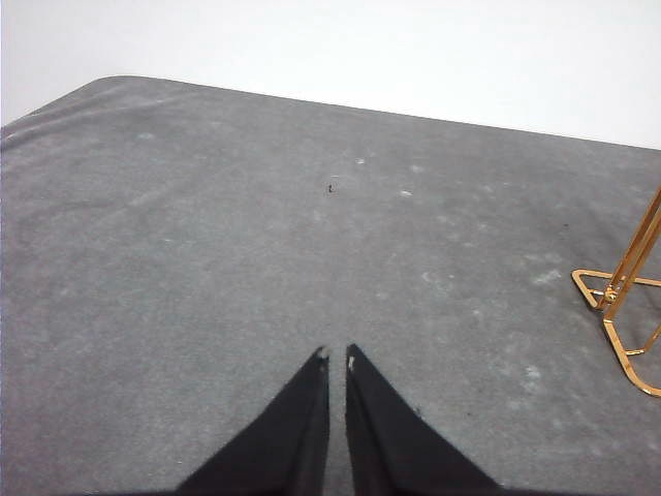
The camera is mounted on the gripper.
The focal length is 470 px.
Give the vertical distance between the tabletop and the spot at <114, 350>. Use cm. The spot at <114, 350> is 0.0 cm above the tabletop.
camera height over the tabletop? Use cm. The lens's height over the tabletop is 21.0 cm.
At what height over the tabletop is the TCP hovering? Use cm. The fingertips are 11.7 cm off the tabletop.
